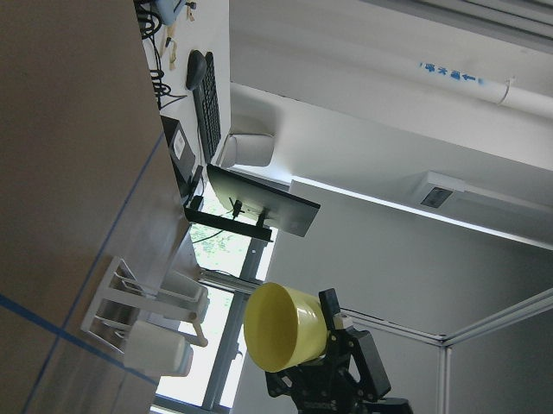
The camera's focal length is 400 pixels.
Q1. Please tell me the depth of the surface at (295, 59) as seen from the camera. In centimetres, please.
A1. 244.7

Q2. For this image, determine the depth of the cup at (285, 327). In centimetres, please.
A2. 45.0

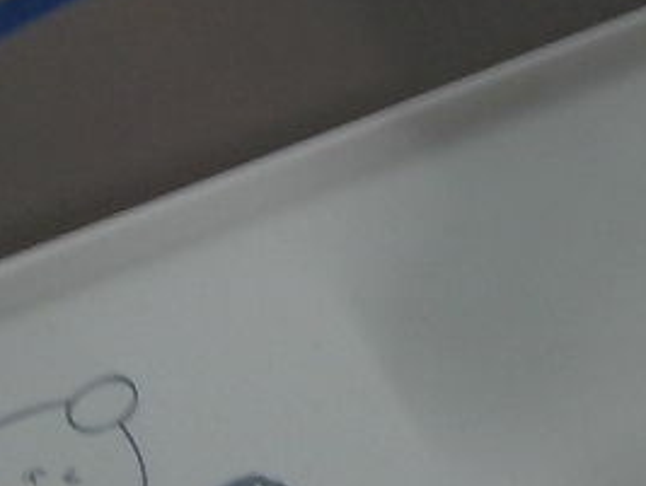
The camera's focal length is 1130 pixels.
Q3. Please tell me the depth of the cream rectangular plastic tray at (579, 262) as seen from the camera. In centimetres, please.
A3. 31.1

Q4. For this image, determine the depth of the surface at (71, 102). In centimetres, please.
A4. 30.5

